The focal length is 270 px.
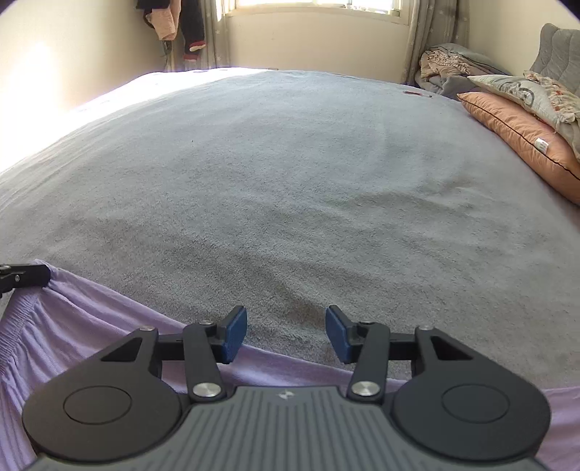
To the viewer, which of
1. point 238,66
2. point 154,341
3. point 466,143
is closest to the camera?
point 154,341

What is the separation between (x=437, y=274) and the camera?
20.4 centimetres

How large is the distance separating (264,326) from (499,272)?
22.5cm

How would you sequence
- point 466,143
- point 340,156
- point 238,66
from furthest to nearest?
1. point 238,66
2. point 466,143
3. point 340,156

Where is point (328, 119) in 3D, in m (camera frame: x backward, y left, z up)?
(-0.494, -0.084, 0.253)

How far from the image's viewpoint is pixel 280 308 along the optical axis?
18.4cm

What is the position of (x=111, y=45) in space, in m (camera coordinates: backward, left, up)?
(-1.241, 1.286, 1.468)

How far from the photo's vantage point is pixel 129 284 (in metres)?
0.193

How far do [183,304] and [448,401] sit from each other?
0.177 m

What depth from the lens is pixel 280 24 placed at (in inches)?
64.52

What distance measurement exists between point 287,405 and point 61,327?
8.46 inches

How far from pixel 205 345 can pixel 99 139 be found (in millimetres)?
638

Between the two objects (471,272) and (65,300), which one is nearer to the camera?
(65,300)

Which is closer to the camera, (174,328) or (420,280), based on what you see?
(174,328)

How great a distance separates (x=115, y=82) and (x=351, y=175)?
6.909ft

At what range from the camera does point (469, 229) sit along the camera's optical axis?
248mm

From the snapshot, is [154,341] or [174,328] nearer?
[154,341]

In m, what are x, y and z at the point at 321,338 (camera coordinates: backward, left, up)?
(-0.168, -0.023, -0.061)

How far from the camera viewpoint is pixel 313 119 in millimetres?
489

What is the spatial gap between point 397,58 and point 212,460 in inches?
91.28

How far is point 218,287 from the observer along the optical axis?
0.196m

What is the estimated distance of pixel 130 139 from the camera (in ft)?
1.470

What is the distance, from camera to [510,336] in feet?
0.500
